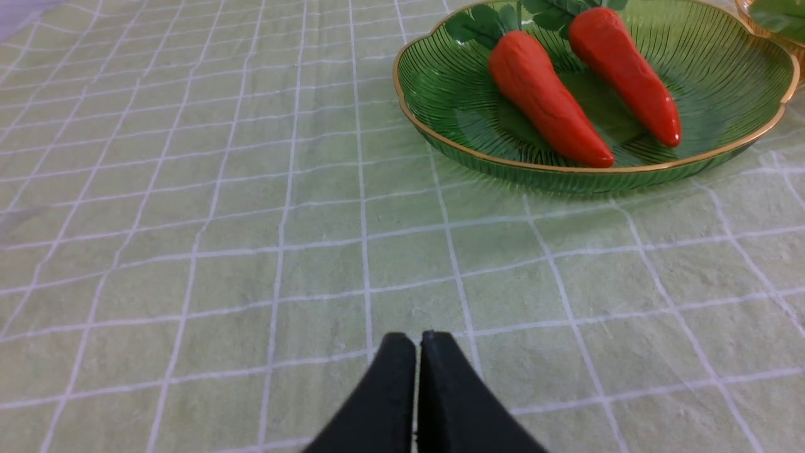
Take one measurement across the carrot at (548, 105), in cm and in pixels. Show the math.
Physical span ≈ 3.0 cm
Opposite edges: (529, 118), (569, 92)
Span in pixels = √((569 - 529)² + (118 - 92)²) = 48 px
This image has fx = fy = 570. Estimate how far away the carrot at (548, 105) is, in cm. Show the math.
Depth = focal length · physical span / span in pixels = 570 · 3.0 / 48 = 35.6 cm
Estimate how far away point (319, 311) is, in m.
0.29
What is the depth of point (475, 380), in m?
0.09
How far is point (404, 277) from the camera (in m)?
0.30
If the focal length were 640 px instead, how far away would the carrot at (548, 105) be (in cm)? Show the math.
Depth = focal length · physical span / span in pixels = 640 · 3.0 / 48 = 40.0 cm
